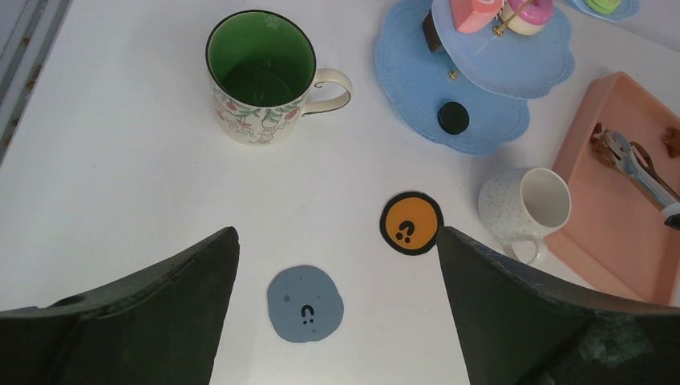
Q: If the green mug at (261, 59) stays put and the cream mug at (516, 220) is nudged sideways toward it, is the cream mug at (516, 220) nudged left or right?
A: left
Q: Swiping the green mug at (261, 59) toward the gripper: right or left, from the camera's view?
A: right
